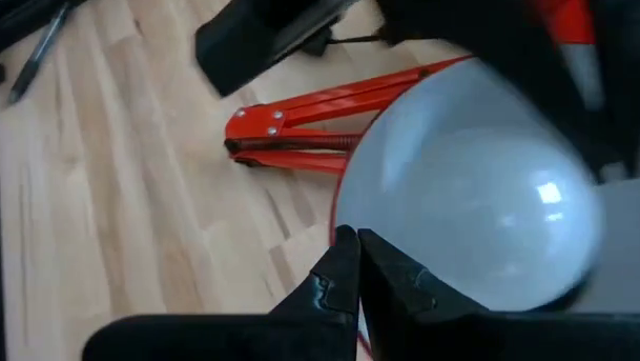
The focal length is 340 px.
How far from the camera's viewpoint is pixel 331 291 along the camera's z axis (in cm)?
6.5

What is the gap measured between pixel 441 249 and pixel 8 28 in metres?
0.54

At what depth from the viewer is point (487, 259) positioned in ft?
0.38

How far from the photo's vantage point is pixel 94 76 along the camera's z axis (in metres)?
0.36

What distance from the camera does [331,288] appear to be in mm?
66

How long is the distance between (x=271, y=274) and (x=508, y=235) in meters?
0.17

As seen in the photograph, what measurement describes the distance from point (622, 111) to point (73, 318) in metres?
0.35

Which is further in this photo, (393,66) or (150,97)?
(150,97)

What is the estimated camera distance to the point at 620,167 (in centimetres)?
8.5

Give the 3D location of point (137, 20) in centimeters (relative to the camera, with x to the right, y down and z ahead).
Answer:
(-20.2, -17.6, 37.7)

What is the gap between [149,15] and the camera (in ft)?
1.23

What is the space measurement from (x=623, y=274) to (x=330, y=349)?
0.418 feet

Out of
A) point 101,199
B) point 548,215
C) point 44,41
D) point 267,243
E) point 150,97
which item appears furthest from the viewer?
point 44,41

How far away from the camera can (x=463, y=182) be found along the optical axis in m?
0.12

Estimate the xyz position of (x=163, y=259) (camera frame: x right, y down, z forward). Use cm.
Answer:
(-12.3, 6.2, 26.8)

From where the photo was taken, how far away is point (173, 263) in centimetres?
26.4

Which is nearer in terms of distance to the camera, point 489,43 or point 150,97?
point 489,43

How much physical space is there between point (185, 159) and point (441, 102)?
0.24m

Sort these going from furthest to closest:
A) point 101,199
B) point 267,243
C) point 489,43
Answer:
point 101,199 > point 267,243 > point 489,43

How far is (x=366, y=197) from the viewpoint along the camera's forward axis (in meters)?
0.13

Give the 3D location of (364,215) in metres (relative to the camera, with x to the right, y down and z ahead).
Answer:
(0.016, 0.013, 0.126)

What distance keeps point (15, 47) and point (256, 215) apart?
1.316 ft

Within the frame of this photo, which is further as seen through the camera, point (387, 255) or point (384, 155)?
point (384, 155)
